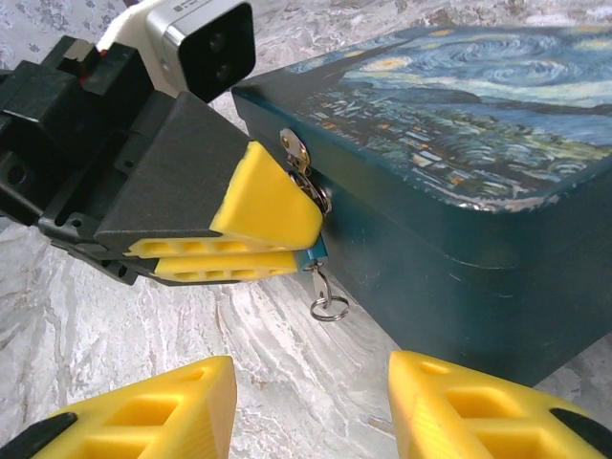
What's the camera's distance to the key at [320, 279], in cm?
14.5

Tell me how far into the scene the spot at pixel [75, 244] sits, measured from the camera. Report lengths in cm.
12.7

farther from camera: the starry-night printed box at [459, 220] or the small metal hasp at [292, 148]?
small metal hasp

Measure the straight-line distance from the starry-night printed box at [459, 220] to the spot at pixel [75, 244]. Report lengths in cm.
12.2

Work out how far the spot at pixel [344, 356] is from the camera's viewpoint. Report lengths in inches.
7.8

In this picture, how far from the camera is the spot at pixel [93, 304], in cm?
33.8

